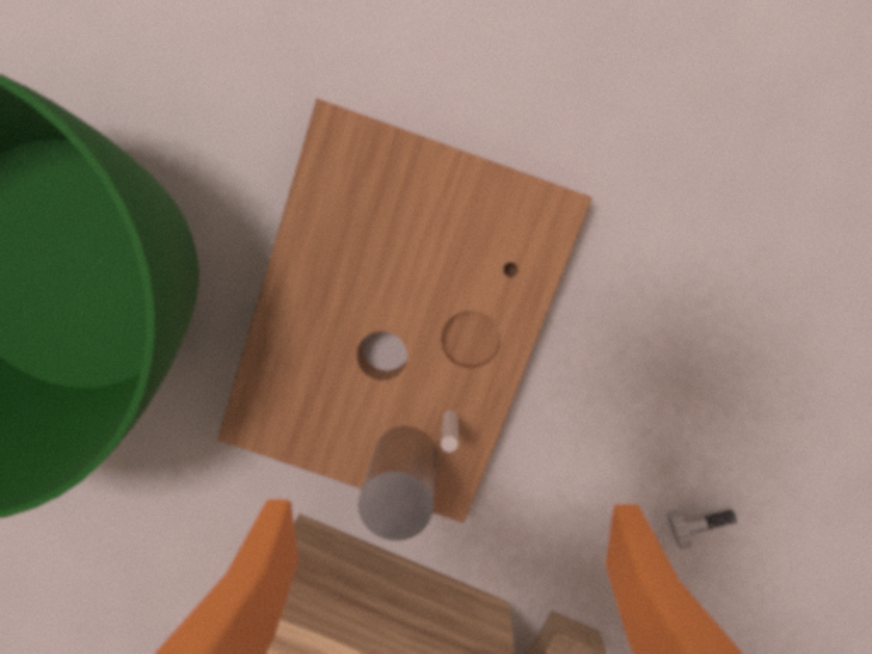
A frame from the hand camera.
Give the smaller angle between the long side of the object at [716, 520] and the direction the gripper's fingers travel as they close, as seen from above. about 17 deg
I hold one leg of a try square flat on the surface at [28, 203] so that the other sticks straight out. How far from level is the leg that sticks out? about 90 deg
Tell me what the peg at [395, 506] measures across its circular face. about 2.4 cm
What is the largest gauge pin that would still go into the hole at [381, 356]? about 1.9 cm
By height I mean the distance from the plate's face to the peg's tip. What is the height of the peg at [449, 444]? about 2.6 cm
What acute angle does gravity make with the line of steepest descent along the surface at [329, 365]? about 90 deg
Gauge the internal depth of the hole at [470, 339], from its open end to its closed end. about 0.5 cm
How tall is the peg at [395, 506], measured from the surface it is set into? about 4.1 cm
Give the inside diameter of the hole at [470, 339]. about 2.2 cm
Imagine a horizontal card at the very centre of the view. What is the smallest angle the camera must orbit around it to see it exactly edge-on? about 78 deg
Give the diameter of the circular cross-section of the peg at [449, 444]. about 0.6 cm
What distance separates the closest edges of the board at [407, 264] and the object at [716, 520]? about 7.7 cm
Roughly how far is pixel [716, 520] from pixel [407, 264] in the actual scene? about 15.9 cm
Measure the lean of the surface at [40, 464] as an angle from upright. about 12 deg
